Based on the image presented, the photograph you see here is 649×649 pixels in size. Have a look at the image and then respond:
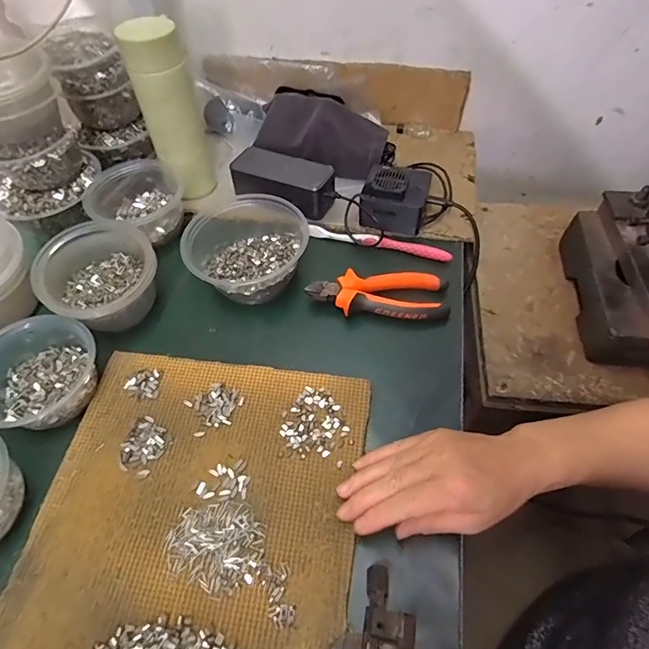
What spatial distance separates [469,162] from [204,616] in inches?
23.72

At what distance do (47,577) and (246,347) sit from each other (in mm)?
257

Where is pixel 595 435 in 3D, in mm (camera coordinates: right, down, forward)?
(217, 89, 351)

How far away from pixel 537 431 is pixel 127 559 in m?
0.351

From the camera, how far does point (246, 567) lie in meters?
0.337

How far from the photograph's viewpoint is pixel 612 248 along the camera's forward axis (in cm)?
46.7

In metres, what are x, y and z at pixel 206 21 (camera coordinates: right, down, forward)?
(-0.166, -0.427, 0.618)

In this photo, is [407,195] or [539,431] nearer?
[539,431]

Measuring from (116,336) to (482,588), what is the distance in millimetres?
489

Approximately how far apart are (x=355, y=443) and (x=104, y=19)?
59.0 centimetres

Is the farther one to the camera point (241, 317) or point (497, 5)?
point (497, 5)

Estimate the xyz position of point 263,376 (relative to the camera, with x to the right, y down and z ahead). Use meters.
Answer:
(-0.060, 0.051, 0.434)

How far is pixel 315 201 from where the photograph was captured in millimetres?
536

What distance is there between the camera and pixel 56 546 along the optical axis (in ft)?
1.158

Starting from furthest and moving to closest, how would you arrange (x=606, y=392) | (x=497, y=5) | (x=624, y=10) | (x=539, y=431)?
(x=497, y=5) → (x=624, y=10) → (x=606, y=392) → (x=539, y=431)

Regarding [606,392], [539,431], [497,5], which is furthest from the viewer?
[497,5]

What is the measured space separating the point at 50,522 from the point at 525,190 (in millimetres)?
767

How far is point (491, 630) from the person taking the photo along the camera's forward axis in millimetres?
464

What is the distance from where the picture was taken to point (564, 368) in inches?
17.96

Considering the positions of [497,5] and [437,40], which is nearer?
[437,40]

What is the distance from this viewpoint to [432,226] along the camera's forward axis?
21.32 inches

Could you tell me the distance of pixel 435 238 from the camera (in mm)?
536

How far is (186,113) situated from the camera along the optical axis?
0.522 m
